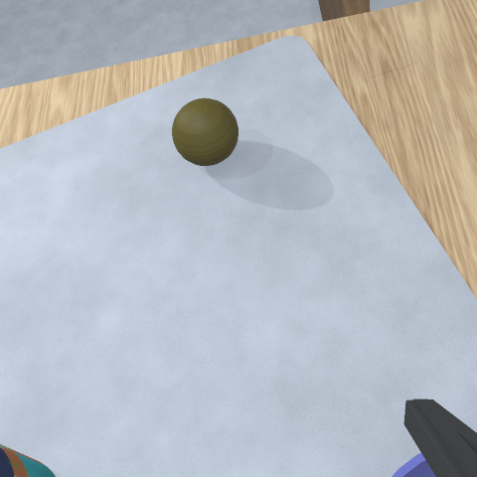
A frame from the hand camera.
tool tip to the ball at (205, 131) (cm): 22.0
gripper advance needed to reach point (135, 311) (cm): 18.0
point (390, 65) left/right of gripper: right
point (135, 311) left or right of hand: left
